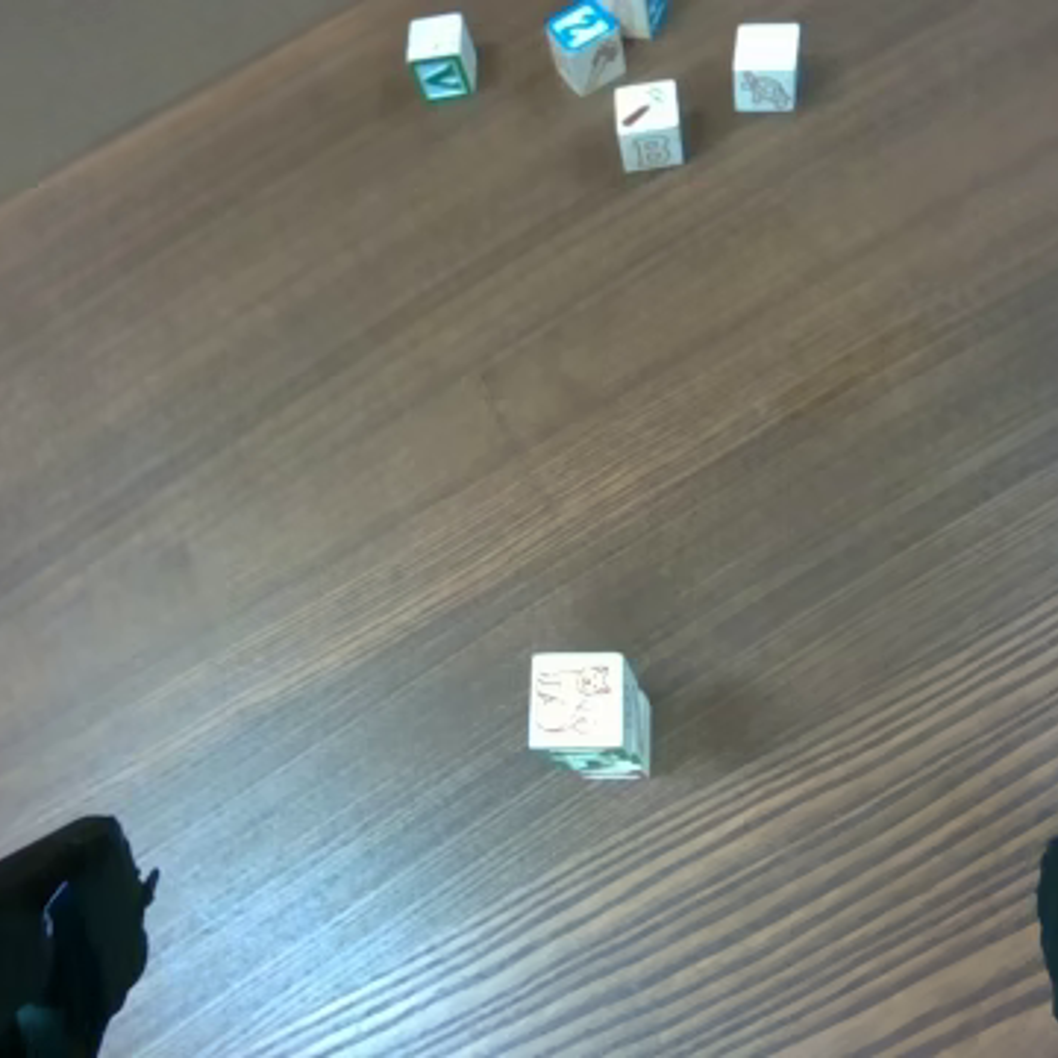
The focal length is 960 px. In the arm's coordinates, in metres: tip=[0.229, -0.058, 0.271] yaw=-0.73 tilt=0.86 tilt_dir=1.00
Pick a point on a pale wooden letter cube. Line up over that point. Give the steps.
Pale wooden letter cube: pixel (645, 101)
Spot straight below the gripper: (739, 904)
Gap right in the image ~ -0.027 m
Gap up in the image ~ 0.366 m
Image right, in the arm's axes = (cos(yaw), sin(yaw)) = (cos(-0.73), sin(-0.73)) = (0.745, -0.667)
Image up, in the arm's axes = (-sin(yaw), cos(yaw)) = (0.667, 0.745)
Move = gap right * image right + gap up * image up = -0.027 * (0.745, -0.667) + 0.366 * (0.667, 0.745) = (0.224, 0.291) m
New position = tip + move = (0.229, -0.058) + (0.224, 0.291) = (0.453, 0.233) m
Length of the move = sqrt(0.224**2 + 0.291**2) = 0.367 m
Lined up to begin with (within 0.02 m)? 0.367 >= 0.02, so no
